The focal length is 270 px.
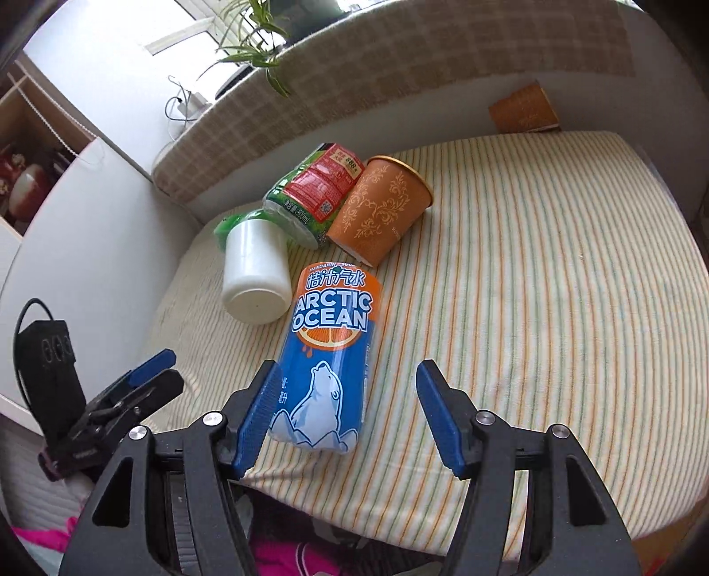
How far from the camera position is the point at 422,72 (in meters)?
0.253

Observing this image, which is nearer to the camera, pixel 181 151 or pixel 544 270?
pixel 544 270

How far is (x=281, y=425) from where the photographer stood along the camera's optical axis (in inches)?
5.68

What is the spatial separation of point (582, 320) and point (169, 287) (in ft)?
2.235

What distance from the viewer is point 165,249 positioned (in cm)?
56.3

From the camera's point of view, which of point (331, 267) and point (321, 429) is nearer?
point (321, 429)

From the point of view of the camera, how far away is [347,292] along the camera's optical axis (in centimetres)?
18.4

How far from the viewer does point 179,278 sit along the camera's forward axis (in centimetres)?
50.5

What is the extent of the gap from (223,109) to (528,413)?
54.7 centimetres

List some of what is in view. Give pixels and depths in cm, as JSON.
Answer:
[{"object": "table", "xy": [553, 266], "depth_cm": 17.0}]

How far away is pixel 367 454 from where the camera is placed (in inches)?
7.01

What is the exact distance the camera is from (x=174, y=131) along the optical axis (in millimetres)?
534

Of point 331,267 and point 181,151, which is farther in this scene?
point 181,151

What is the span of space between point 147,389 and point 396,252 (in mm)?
234

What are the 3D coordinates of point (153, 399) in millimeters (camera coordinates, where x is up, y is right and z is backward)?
(-67, -126, -133)

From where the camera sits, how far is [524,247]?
0.623ft

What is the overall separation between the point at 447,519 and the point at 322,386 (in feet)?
0.418

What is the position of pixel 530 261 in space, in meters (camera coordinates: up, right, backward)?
(0.027, 0.145, -0.182)
